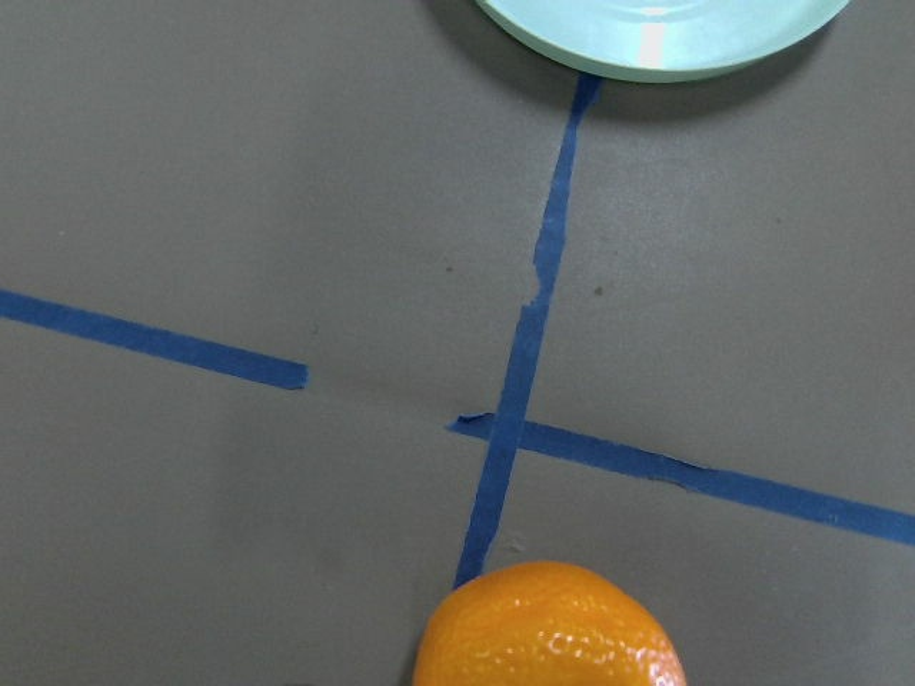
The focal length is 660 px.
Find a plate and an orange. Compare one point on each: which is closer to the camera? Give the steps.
Plate: at (662, 42), depth ≈ 25.5 cm
Orange: at (532, 622), depth ≈ 16.7 cm
Compare the depths: 16.7 < 25.5
Closer: orange
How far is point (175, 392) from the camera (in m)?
0.23
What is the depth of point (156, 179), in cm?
24.9
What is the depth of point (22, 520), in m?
0.22
